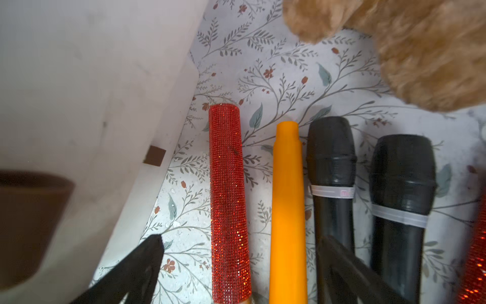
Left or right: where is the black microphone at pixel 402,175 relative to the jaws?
Hmm, right.
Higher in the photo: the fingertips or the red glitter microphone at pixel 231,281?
In the photo, the fingertips appear higher than the red glitter microphone at pixel 231,281.
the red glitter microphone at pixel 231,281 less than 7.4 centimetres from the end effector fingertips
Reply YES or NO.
NO
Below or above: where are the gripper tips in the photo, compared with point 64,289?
The gripper tips appear above point 64,289 in the photo.
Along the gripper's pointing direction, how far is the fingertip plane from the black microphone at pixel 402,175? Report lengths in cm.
5.4 centimetres or so.
